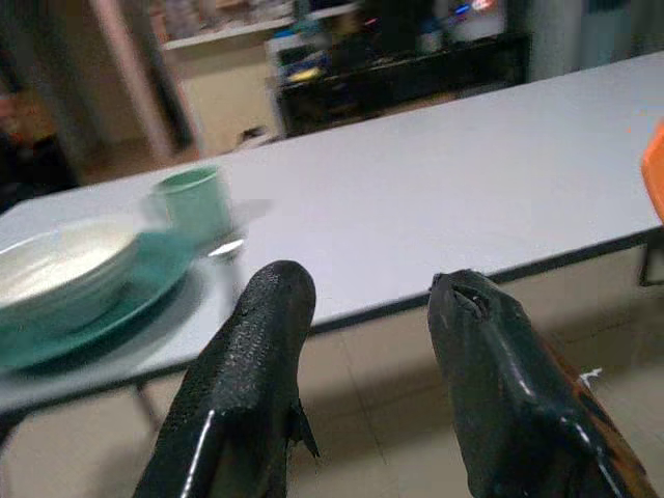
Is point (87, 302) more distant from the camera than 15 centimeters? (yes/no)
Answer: yes
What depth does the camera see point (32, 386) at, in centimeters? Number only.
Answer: 32.4
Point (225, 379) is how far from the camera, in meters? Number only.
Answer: 0.059
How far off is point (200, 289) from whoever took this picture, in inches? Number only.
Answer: 15.8
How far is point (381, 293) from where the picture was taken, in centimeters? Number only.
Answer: 34.9
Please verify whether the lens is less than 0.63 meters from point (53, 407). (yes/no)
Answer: yes
